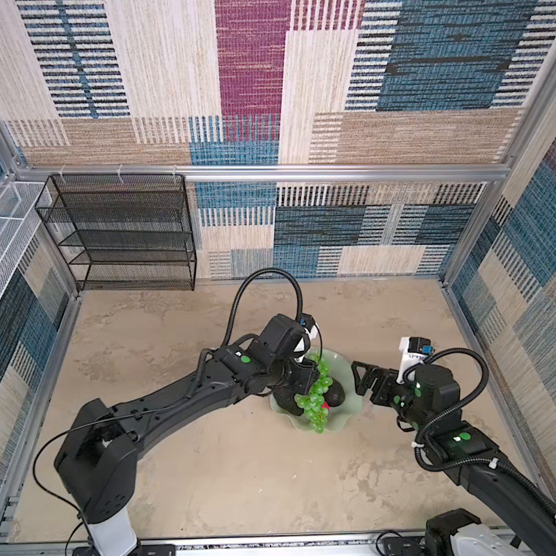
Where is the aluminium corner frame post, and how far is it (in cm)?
(474, 238), 112.4 cm
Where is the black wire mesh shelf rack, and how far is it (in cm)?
(115, 232), 112.3 cm
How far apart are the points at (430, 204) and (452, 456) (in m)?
0.746
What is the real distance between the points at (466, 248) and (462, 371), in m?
0.384
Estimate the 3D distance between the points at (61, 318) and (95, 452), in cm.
83.3
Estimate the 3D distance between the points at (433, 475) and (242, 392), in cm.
53.5
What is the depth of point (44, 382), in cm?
107.3
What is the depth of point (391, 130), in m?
0.906
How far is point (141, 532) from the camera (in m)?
0.794
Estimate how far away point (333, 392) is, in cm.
91.6
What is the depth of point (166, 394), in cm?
51.9
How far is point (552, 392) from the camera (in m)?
0.860
